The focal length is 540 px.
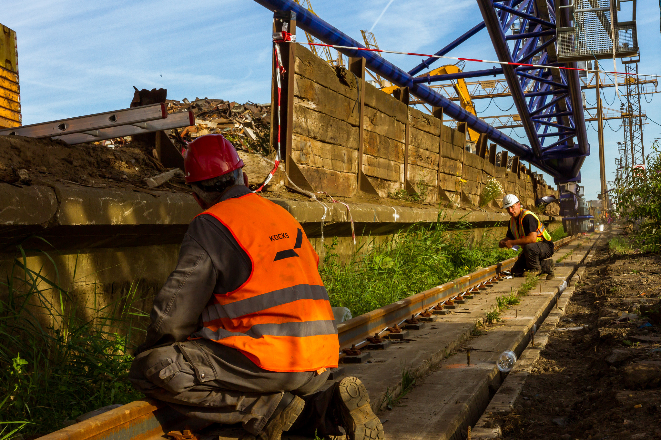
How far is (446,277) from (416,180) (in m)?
2.81

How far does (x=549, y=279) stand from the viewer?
898cm

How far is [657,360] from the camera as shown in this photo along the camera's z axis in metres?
3.47

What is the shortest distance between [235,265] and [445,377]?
6.58 feet

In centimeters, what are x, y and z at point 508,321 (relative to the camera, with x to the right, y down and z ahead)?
(182, 104, 547)

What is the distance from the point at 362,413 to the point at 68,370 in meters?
1.80

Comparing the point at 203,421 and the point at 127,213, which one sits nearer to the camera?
the point at 203,421

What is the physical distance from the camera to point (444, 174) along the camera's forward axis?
12.2m

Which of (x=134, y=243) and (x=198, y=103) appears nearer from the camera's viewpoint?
(x=134, y=243)

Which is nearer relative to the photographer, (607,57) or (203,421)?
(203,421)

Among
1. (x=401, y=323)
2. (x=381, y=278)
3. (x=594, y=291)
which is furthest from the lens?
(x=594, y=291)

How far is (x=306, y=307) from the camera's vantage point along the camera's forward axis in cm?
248

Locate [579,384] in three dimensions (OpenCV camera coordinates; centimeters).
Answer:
(175, 115, 376)

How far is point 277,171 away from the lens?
251 inches

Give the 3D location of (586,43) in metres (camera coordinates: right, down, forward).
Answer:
(5.98, -4.12, 12.54)

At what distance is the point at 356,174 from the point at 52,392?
590 cm

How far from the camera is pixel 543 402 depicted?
133 inches

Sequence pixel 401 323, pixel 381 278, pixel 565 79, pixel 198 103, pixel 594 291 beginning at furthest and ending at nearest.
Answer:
pixel 565 79
pixel 198 103
pixel 594 291
pixel 381 278
pixel 401 323

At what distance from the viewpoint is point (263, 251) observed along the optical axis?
2393 millimetres

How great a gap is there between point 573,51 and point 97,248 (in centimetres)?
1258

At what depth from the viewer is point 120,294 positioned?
3.94 meters

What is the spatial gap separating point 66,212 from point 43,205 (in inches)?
5.9

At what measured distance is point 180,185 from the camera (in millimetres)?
5207
